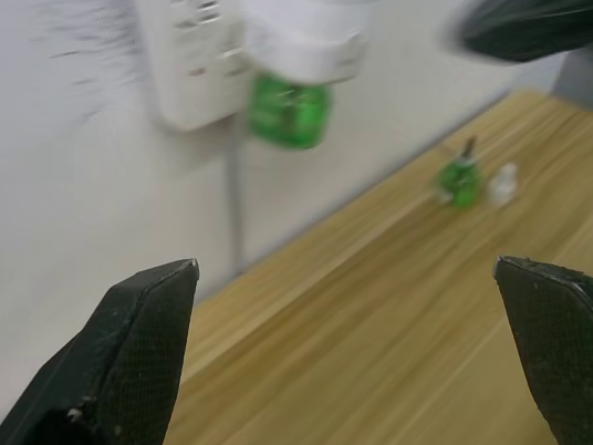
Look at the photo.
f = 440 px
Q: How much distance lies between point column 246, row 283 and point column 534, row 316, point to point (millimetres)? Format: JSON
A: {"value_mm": 352}
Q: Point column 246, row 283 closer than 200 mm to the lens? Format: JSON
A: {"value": false}
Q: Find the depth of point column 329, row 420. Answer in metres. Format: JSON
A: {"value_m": 0.325}
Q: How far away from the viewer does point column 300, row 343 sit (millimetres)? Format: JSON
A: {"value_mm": 370}
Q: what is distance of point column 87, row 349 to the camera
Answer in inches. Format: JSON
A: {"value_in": 2.5}
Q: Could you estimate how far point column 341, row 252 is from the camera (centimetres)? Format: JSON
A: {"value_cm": 44.0}
